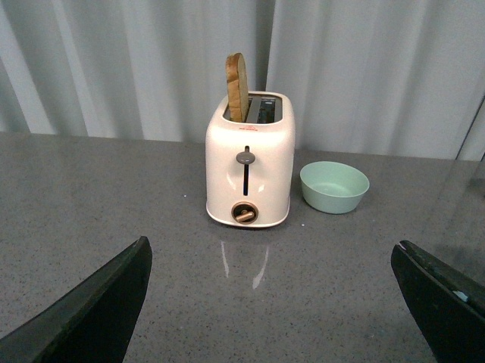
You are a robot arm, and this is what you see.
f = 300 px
range to the toaster from gripper tips:
12.2 inches
